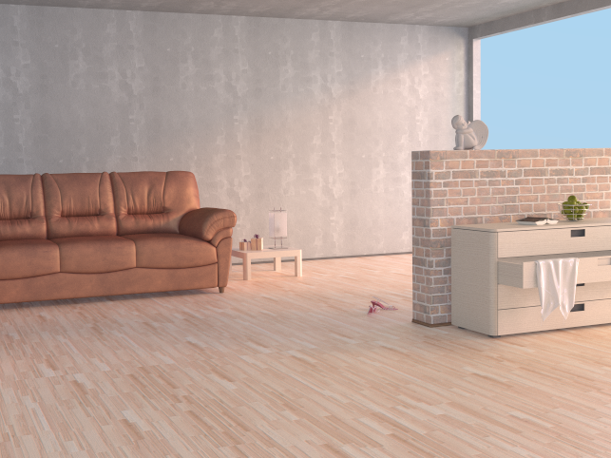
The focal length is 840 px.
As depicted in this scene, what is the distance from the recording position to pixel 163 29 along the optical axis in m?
7.99

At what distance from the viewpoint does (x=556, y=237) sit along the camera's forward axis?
16.0 ft

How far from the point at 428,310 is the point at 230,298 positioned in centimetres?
175

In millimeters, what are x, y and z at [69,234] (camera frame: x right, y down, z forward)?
(-1869, 42, 6599)

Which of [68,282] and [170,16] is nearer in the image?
[68,282]

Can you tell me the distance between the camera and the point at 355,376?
12.9ft

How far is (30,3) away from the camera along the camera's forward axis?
290 inches

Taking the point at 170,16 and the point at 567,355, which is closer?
the point at 567,355

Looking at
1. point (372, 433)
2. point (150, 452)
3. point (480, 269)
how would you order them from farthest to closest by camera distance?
point (480, 269)
point (372, 433)
point (150, 452)

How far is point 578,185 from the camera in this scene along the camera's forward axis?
5500mm

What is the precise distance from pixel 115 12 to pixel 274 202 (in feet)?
7.90

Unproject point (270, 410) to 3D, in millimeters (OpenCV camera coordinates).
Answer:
(-142, 733, 3390)

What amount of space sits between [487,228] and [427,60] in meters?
4.84

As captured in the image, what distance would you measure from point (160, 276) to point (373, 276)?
2.01m

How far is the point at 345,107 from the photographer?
29.0 ft

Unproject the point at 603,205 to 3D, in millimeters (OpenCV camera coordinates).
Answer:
(1942, -152, 5601)

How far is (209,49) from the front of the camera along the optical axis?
819cm

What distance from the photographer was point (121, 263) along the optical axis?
6.19 metres

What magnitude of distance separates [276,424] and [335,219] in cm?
575

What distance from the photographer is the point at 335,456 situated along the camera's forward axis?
2.86m

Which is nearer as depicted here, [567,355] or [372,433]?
[372,433]

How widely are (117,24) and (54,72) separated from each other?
0.75 meters

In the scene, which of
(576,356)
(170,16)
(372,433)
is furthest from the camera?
(170,16)
